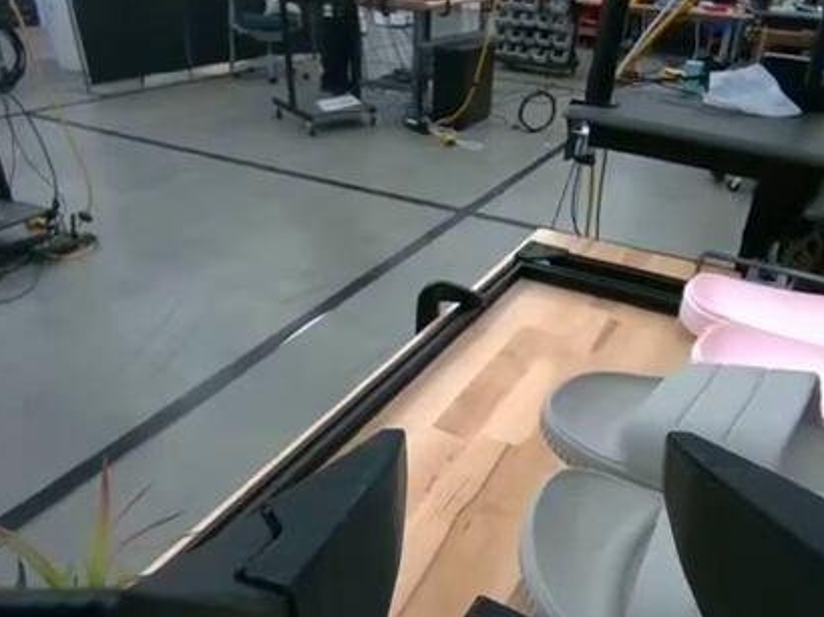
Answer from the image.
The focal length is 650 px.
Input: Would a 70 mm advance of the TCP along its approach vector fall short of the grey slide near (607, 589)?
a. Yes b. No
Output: a. Yes
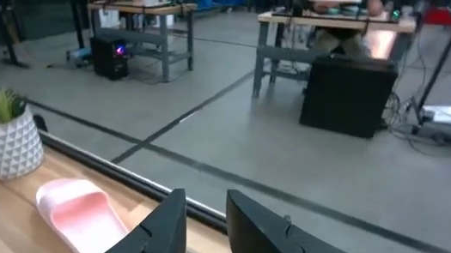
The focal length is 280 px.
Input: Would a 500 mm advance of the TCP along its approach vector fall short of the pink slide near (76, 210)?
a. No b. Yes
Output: a. No
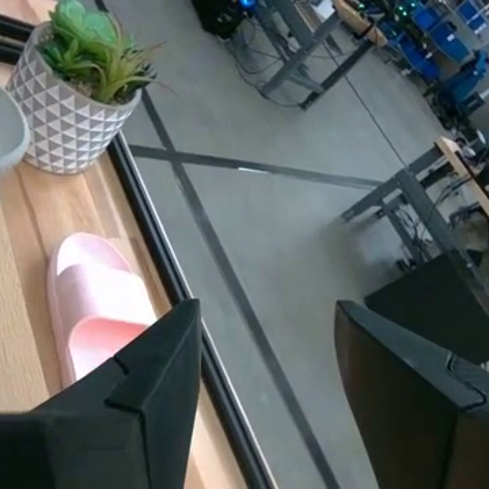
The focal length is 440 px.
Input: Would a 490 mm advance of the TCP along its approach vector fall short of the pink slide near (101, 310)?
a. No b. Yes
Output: a. No
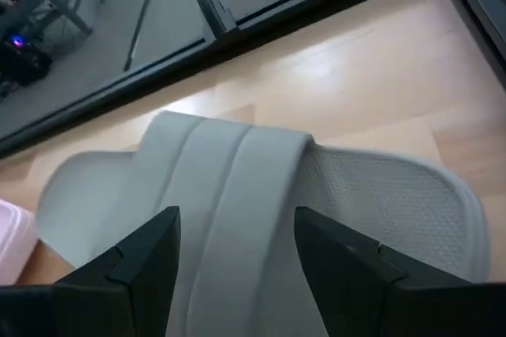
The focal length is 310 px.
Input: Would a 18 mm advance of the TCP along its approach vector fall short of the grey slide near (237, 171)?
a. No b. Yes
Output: a. No
